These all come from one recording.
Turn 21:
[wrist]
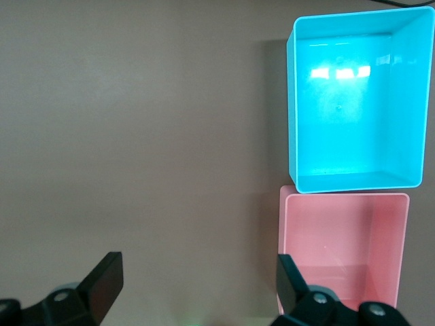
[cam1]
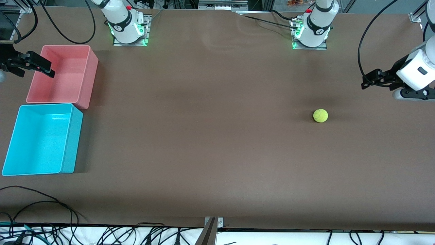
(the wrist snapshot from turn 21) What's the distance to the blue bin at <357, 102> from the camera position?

22.5 inches.

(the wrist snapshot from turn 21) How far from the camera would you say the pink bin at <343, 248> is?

24.9 inches.

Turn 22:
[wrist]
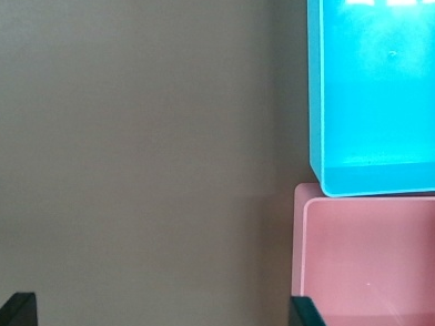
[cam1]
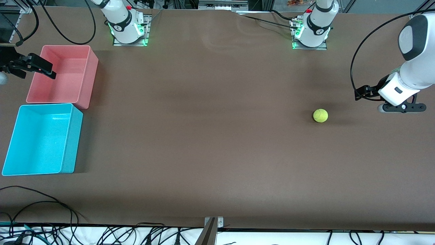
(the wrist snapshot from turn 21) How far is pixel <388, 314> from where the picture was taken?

3.7 inches.

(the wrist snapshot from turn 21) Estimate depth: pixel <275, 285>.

25.8 inches.

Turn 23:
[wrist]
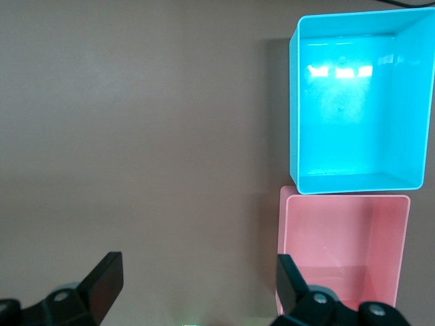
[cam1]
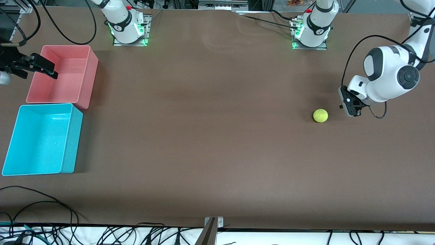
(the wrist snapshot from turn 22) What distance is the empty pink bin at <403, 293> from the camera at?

25.7 inches.

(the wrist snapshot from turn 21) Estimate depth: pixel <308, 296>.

4.2 inches.

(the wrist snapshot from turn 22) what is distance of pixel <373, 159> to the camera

24.0 inches.

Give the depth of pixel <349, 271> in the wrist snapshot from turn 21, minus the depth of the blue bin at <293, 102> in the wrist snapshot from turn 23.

4.7 inches.

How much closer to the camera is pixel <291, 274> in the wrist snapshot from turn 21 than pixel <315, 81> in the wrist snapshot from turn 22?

16.0 inches.

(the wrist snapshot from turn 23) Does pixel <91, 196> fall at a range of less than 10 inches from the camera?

No.

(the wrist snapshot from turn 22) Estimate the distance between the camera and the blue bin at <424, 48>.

22.7 inches.

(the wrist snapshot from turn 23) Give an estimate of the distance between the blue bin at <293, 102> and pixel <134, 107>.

13.4 inches.

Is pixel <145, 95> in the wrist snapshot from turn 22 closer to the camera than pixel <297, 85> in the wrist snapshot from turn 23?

No.

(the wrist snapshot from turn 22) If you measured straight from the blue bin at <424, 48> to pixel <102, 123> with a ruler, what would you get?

17.5 inches.

